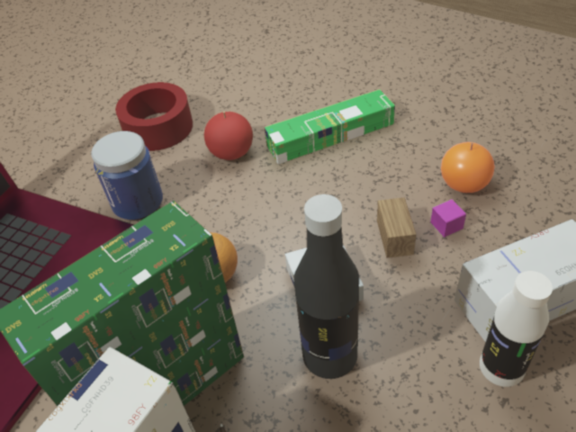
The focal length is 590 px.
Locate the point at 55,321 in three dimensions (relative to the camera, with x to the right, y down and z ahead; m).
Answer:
(-0.176, 0.080, 0.449)

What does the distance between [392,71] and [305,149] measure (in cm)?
24.5

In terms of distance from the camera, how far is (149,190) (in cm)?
77.6

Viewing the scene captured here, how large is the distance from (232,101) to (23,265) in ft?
1.345

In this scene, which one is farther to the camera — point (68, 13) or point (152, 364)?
point (68, 13)

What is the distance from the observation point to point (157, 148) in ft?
2.924

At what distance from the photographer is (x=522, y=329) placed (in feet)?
1.733

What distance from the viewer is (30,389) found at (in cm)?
62.9

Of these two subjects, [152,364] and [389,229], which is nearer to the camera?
[152,364]

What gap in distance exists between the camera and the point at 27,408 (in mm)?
627

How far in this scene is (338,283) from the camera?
1.686ft

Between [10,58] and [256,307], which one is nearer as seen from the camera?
[256,307]

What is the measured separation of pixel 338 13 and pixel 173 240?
0.772 m

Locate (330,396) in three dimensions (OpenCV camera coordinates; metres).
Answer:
(0.044, 0.185, 0.611)

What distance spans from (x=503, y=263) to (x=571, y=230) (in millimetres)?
91

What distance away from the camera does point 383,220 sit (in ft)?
2.347

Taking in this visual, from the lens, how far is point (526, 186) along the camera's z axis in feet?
2.585

